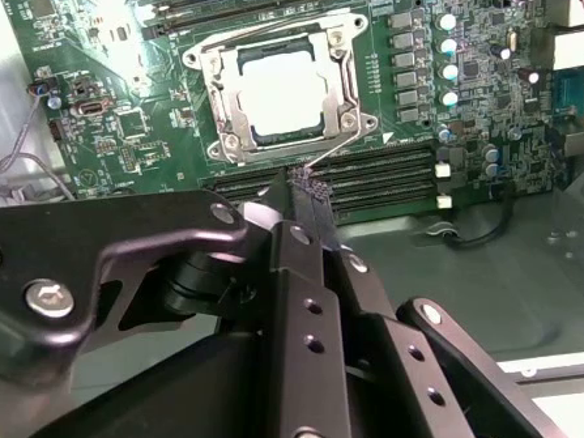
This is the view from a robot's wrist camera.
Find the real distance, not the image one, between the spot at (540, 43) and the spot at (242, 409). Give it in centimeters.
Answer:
27.8
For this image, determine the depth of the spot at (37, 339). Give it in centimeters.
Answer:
6.6
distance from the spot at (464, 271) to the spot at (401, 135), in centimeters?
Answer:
8.7
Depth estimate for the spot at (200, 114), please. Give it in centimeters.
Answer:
30.5
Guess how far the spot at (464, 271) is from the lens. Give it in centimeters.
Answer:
28.0
